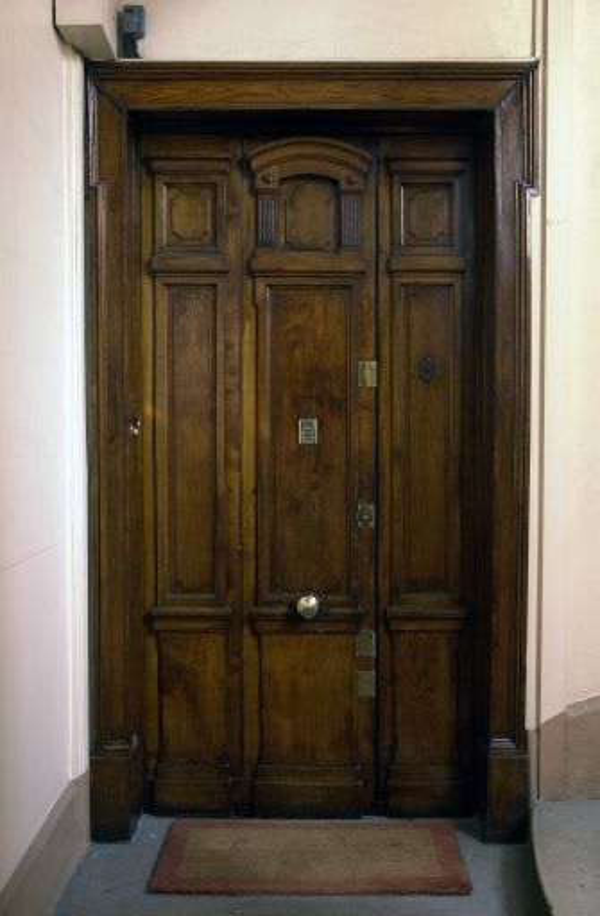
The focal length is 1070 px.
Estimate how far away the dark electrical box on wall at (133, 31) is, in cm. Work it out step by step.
Edge pixels: (131, 4), (131, 59)
True span ~ 18.2 cm
Span in the image = 59 - 4 = 55 px
Depth = focal length * true span / span in the image = 1070 * 18.2 / 55 = 354.1 cm
